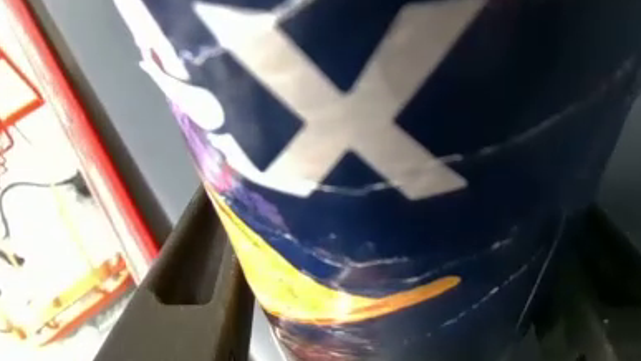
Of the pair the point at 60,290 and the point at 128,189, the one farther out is the point at 60,290.
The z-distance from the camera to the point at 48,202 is 1.5 m.
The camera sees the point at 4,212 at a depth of 1.5 m.
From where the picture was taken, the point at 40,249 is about 1.4 m away.
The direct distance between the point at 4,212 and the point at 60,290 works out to 0.3 m.
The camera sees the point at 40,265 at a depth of 1.4 m.
